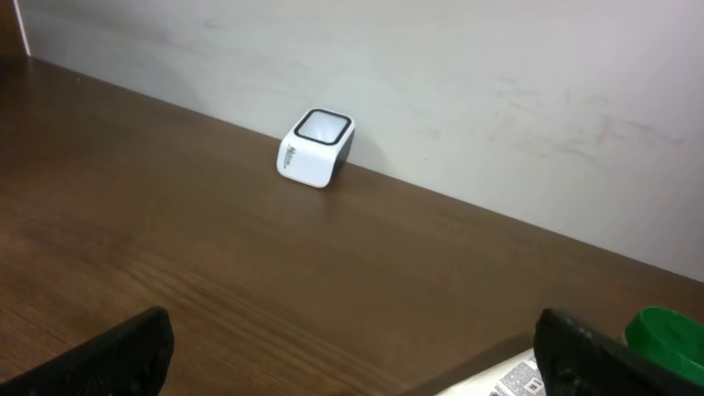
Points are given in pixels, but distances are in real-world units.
> how far apart point (342, 124) and point (455, 331)
About 14.1 in apart.
> Next, the distance between point (167, 310) and point (636, 264).
Roughly 25.1 in.
> Depth comparison between point (641, 114) and point (167, 310): which is farther?
Point (641, 114), by depth.
> Identify the one closer to the camera: point (458, 260) or point (455, 331).
It looks like point (455, 331) is nearer.
> Could you tell me how far apart point (641, 114) and point (458, 260) really are?
Straight line: 12.8 in.
> Depth reading at point (636, 264)?
Approximately 21.2 in.
> Of point (342, 124) and point (295, 338), which lies nearer to the camera?
Point (295, 338) is in front.
